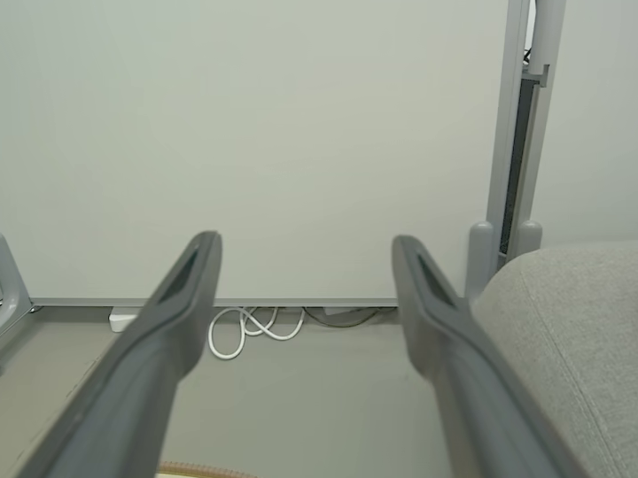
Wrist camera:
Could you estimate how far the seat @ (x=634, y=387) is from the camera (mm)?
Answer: 295mm, roughly.
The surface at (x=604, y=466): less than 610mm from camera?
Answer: yes
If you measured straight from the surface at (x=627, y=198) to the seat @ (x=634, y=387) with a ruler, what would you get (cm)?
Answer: It's about 55.5cm.
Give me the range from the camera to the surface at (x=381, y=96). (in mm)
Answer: Its depth is about 684mm.
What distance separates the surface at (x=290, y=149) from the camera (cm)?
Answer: It's 73.5cm away.
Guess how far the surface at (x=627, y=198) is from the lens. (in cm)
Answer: Close to 72.7cm.
